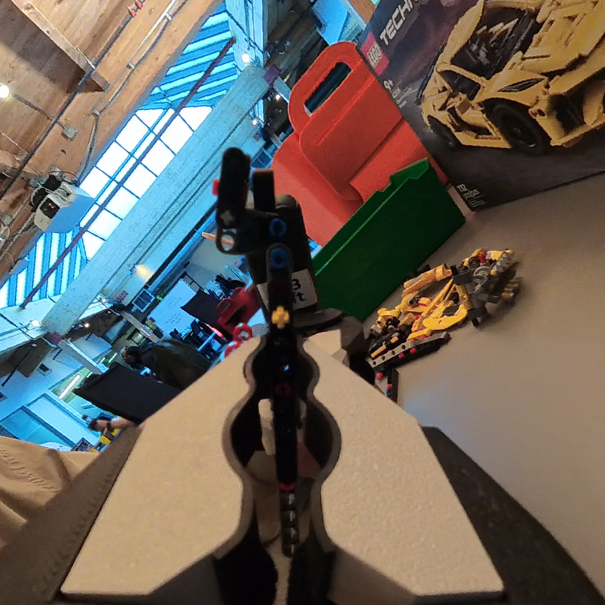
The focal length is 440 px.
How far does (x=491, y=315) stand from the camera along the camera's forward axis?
0.401 m

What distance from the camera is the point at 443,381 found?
372 millimetres

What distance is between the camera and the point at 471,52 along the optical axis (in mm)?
478

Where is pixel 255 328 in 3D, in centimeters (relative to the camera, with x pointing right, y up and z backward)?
(-3.5, -2.3, -33.1)

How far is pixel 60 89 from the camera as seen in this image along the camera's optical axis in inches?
184.72

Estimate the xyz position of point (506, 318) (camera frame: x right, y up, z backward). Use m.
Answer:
(0.170, -0.018, -0.380)

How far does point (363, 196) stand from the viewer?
2.829 ft

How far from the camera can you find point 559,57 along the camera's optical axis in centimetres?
41.0

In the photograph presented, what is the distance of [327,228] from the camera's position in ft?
3.307

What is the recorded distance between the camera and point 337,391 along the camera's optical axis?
105 millimetres

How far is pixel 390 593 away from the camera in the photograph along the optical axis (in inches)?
2.27
